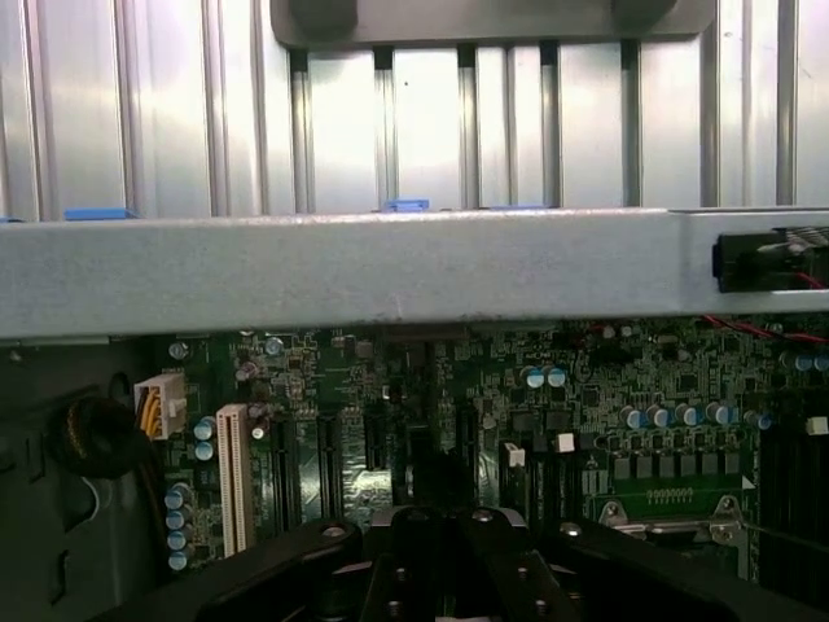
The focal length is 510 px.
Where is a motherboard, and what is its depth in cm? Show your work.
Position in the image: (628, 424)
Endpoints: (159, 449), (759, 449)
Apparent span = 759 - 159 = 600 px
Actual span: about 27.5 cm
Depth = focal length * actual span / apparent span = 510 * 27.5 / 600 = 23.4 cm
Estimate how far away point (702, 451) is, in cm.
23.5
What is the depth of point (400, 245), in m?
0.075
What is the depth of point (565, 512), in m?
0.232
